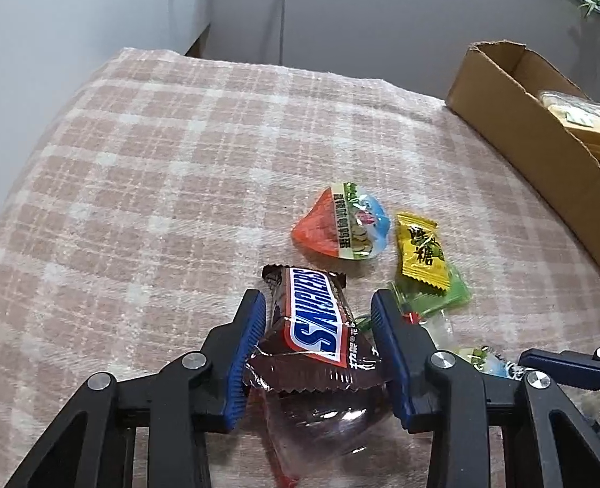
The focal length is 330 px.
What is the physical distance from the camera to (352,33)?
56.2 cm

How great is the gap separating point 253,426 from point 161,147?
0.161 meters

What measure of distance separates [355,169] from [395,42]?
1.798ft

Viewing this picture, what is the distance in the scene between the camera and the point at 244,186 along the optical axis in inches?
7.00

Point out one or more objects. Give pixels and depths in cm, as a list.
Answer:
- yellow candy (421, 254): 16.1 cm
- cardboard box (538, 159): 20.3 cm
- green candy (437, 297): 15.6 cm
- yellow packaged cake (586, 121): 20.5 cm
- counter (139, 159): 17.6 cm
- orange-and-blue jelly cup (341, 228): 15.8 cm

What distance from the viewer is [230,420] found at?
71mm

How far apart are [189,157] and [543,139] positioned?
25.4cm

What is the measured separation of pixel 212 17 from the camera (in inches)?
21.30

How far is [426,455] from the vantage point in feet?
0.382

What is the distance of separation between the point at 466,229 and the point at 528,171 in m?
0.102

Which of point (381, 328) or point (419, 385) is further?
point (381, 328)

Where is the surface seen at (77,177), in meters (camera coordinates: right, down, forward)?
(-0.135, -0.036, 0.162)

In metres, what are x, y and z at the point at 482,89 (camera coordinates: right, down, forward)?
(0.150, -0.124, 0.216)

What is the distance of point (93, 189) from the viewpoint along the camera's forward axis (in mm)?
161

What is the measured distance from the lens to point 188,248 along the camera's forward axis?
0.507ft

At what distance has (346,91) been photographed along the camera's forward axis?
0.235m

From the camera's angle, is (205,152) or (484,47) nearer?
(205,152)
